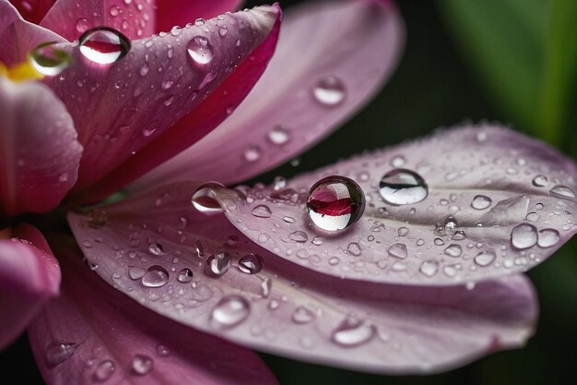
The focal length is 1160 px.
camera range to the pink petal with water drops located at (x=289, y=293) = 3 inches
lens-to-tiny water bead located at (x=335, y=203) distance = 4 inches
